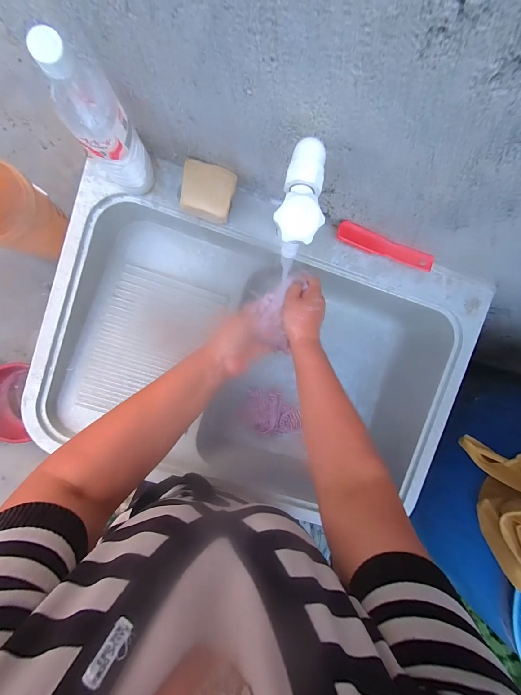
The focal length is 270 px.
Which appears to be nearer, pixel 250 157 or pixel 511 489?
pixel 250 157

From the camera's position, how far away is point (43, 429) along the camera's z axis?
50.5 cm

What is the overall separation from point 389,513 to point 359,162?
0.423 meters

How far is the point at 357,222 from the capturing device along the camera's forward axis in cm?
48.3

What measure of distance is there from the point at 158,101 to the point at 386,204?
0.343 metres

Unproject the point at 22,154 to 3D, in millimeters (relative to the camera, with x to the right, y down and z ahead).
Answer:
(-1313, -1065, 1488)

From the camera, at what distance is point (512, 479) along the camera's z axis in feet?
1.642

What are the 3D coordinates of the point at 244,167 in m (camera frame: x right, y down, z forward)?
(-0.025, -0.286, 0.429)

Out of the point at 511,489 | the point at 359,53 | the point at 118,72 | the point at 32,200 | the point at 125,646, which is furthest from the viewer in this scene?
the point at 32,200

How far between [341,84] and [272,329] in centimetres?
28.8

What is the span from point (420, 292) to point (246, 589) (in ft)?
1.820

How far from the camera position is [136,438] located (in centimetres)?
32.0

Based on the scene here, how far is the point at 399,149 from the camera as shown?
30.4 cm

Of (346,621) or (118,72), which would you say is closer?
(346,621)

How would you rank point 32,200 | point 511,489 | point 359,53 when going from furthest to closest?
point 32,200 > point 511,489 > point 359,53

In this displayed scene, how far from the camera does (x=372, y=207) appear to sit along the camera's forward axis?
427mm

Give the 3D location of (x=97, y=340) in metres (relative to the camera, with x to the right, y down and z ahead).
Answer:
(-0.329, -0.015, 0.543)

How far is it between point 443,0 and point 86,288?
0.584 meters

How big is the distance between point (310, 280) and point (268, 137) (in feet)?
0.716

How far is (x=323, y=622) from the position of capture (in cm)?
19.2

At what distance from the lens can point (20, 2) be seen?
0.273 metres

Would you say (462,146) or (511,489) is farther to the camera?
(511,489)

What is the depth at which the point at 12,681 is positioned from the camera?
0.136 m
